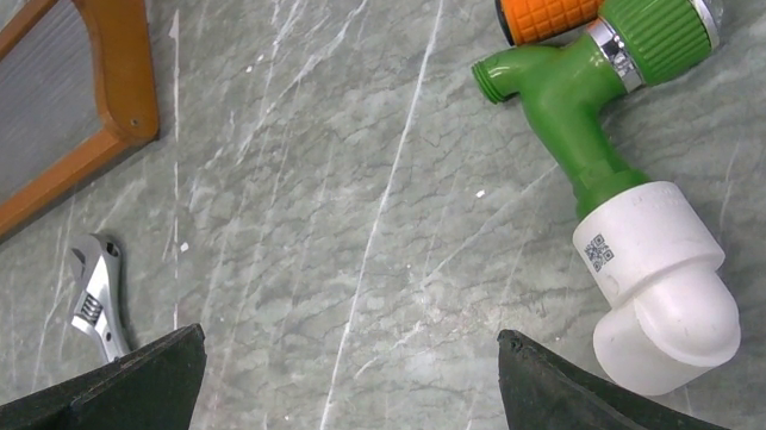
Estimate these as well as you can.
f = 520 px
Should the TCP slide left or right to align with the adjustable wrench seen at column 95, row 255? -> For the adjustable wrench seen at column 95, row 255, it's left.
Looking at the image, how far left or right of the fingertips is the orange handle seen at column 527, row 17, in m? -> Approximately 0.071 m right.
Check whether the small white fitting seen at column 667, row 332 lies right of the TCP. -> yes
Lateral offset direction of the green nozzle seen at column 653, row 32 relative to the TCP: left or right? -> My answer: right.
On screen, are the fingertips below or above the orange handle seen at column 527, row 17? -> In the picture, the fingertips are below the orange handle seen at column 527, row 17.
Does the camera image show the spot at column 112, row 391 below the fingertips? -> Yes.
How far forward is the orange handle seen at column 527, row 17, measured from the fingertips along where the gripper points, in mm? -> It's 133 mm.
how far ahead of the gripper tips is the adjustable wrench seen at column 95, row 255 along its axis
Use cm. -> About 16.4 cm along the axis.
